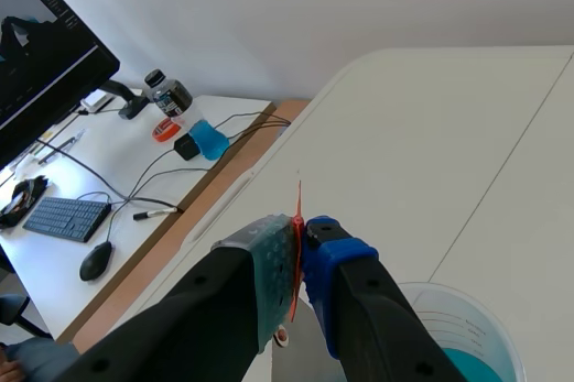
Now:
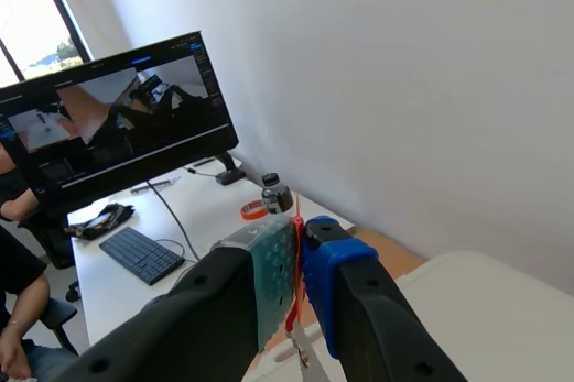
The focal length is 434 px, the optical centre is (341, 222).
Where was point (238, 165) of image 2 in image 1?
[138, 93]
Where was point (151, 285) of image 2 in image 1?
[86, 242]
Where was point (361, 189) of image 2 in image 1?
[261, 58]
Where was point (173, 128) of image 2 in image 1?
[35, 69]
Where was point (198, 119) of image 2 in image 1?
[59, 50]
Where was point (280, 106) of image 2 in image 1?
[141, 0]
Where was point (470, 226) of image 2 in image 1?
[378, 43]
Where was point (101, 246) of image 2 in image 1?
[25, 226]
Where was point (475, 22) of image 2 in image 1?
out of view
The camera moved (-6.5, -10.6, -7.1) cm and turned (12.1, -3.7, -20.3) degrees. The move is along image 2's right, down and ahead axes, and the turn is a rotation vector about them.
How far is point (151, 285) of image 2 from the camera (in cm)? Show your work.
Match in image 1: (86, 242)
Lens distortion: small
Without the rotation = (86, 242) rotated by (-12.1, 3.7, 20.3) degrees = (112, 248)
Shift in x = 112 - 151 = -39 px
Pixels from centre = 112 - 341 = -229 px
Depth = (focal length * move right - pixels from centre * move ahead) / shift = (434 * (-6.5) - (-229) * (-7.1)) / (-39) = (-2821 - 1625.9) / (-39) = -4446.9 / (-39) = 114.0 cm
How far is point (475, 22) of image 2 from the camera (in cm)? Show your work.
Match in image 1: out of view, so can't triangulate
Depth ≈ 62.4 cm
